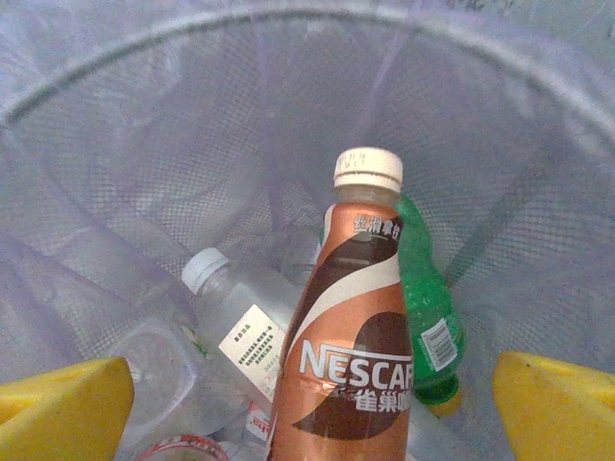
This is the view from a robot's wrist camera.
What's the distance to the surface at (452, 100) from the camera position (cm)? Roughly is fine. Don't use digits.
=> fifteen centimetres
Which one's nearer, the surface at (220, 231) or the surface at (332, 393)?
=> the surface at (332, 393)
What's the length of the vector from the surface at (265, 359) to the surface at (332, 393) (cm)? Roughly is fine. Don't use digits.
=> seven centimetres
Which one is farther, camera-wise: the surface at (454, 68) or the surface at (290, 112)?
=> the surface at (290, 112)
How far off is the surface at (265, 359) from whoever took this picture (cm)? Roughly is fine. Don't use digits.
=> twenty centimetres
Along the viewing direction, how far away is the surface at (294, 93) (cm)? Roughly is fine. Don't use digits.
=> nineteen centimetres
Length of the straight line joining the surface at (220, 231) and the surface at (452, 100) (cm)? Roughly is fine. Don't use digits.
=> nineteen centimetres
